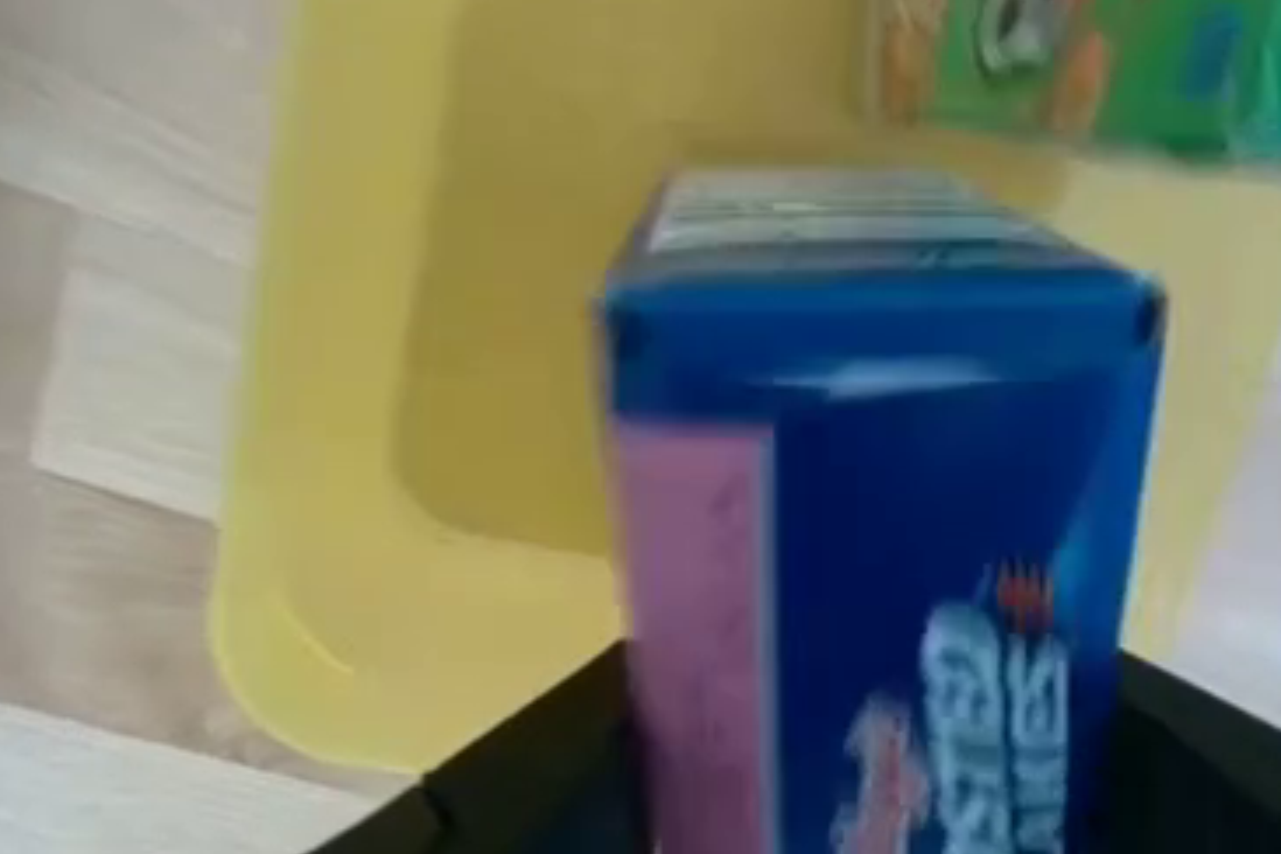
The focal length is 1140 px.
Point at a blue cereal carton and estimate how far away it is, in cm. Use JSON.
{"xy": [887, 362], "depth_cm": 7.5}
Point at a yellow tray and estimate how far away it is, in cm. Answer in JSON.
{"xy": [575, 36], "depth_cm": 18.7}
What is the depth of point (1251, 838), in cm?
7.4
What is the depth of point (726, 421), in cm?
7.7
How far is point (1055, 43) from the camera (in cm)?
10.7
